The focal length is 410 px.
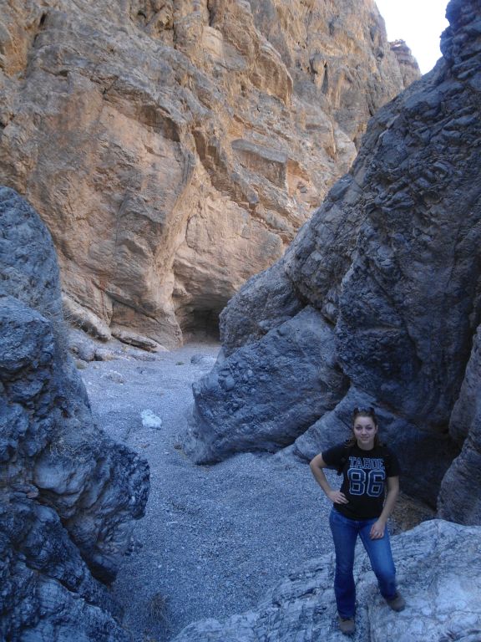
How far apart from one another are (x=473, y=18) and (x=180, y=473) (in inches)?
254

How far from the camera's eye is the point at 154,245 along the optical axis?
53.8ft

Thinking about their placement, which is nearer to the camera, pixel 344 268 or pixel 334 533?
pixel 334 533

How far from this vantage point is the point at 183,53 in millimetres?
18484

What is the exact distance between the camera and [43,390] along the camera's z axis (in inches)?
122

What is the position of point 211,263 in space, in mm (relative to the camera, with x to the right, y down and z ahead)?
(-1337, -2654, 19188)

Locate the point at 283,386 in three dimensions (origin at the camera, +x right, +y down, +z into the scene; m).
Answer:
(0.68, 1.04, 6.58)

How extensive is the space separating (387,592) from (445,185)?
3.53m

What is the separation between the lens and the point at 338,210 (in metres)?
6.56

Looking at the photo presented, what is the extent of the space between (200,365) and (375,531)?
12827 mm

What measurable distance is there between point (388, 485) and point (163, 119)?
54.8ft

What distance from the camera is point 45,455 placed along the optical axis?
3.02 metres

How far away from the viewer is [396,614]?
7.96 ft

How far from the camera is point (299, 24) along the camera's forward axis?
2731 centimetres

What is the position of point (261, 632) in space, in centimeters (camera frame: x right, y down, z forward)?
(15, 220, 292)

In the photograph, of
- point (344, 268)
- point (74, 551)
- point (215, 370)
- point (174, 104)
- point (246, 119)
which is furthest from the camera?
point (246, 119)

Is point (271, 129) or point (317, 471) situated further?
point (271, 129)

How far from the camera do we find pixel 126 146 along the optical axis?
1545 centimetres

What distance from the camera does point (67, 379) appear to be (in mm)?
3668

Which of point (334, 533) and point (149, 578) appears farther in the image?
point (149, 578)

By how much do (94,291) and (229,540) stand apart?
12.8 m

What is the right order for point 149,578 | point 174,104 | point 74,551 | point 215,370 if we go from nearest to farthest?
point 74,551, point 149,578, point 215,370, point 174,104

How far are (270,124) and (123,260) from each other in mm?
12013
